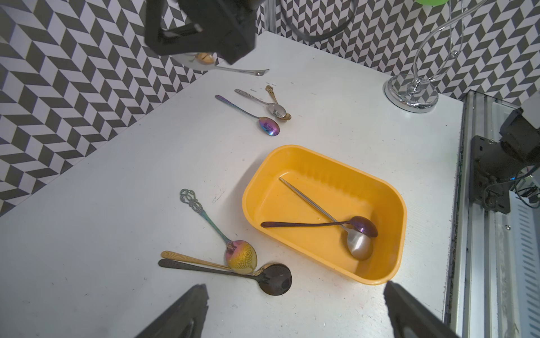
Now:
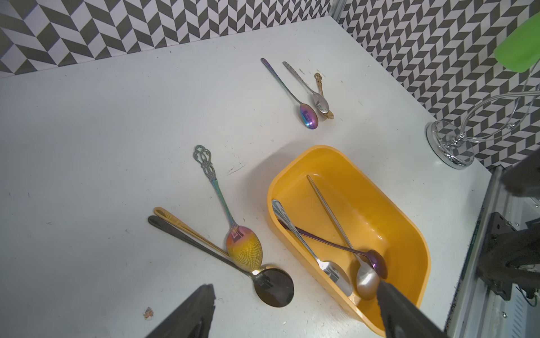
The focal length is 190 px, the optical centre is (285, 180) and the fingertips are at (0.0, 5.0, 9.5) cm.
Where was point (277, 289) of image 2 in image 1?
[275, 280]
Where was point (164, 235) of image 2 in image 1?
[174, 271]
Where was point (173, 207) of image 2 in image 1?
[176, 247]
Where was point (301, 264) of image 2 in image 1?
[295, 253]
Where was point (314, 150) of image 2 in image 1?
[273, 154]
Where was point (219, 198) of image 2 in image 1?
[211, 225]
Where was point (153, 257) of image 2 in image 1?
[171, 292]
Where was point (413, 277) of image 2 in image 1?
[395, 227]
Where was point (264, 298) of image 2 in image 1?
[269, 291]
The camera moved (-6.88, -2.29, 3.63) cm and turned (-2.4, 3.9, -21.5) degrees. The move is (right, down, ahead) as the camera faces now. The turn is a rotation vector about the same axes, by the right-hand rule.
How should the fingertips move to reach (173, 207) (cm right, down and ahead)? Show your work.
Same point in image 1: (176, 247)
Lens distortion: small
Without the rotation = (176, 247) rotated by (2.4, -3.9, 21.5) degrees = (143, 193)
Shift in x = 143 - 173 = -30 px
Pixels from centre = 143 - 285 = -142 px
Depth = (focal length * move right - pixels from centre * move ahead) / shift = (190 * (-6.88) - (-142) * 3.63) / (-30) = (-1307.2 - (-515.46)) / (-30) = -791.74 / (-30) = 26.4 cm
Right of the camera ~ -15.6 cm
Down from the camera ~ 3.5 cm
Offset = (right, down, depth) - fingertips = (-15.6, 3.5, 26.4) - (0.0, 5.0, 9.5) = (-15.6, -1.5, 16.9) cm
Between the fingers? no
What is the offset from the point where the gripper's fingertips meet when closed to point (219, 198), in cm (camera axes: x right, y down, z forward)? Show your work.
Same point in image 1: (211, 225)
Lens distortion: small
Without the rotation = (211, 225) rotated by (2.4, -3.9, 21.5) degrees = (186, 185)
Shift in x = 186 - 219 = -33 px
Pixels from centre = 186 - 285 = -99 px
Depth = (focal length * move right - pixels from centre * move ahead) / shift = (190 * (-6.88) - (-99) * 3.63) / (-33) = (-1307.2 - (-359.37)) / (-33) = -947.83 / (-33) = 28.7 cm
Right of the camera = (x - centre x) * depth / focal length = (219 - 285) * 28.7 / 190 = -10.0 cm
Down from the camera = (y - centre y) * depth / focal length = (198 - 180) * 28.7 / 190 = 2.7 cm
Offset = (right, down, depth) - fingertips = (-10.0, 2.7, 28.7) - (0.0, 5.0, 9.5) = (-10.0, -2.3, 19.2) cm
Between the fingers? no
